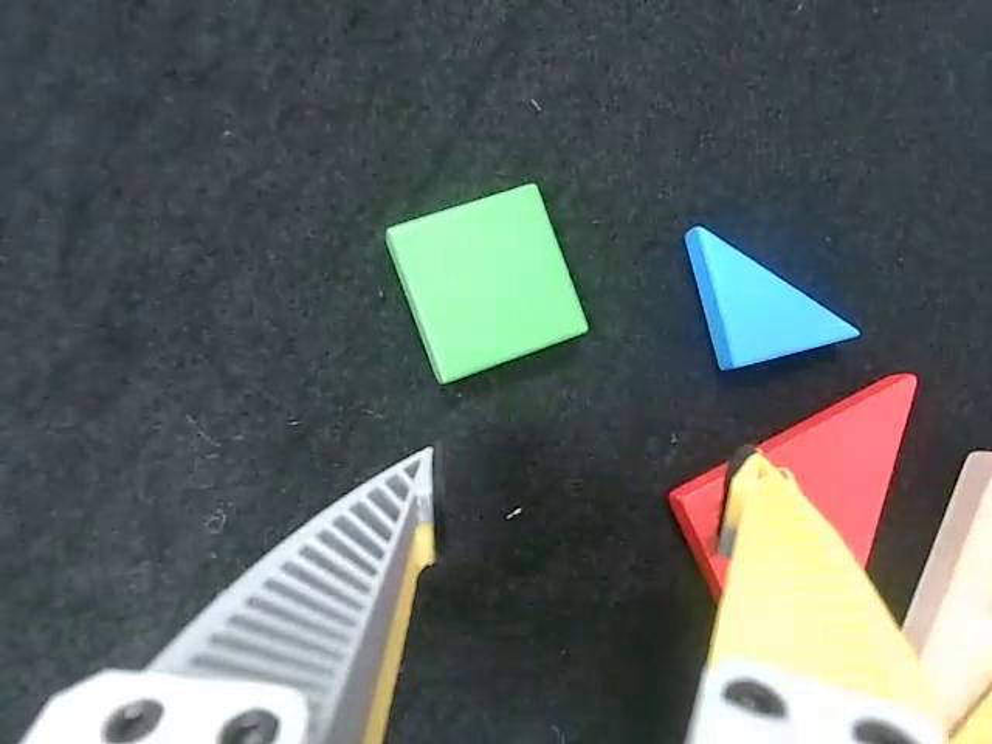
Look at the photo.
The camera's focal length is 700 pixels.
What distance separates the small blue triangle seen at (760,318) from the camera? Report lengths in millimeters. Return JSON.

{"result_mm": 164}

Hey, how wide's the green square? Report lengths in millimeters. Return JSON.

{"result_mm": 35}

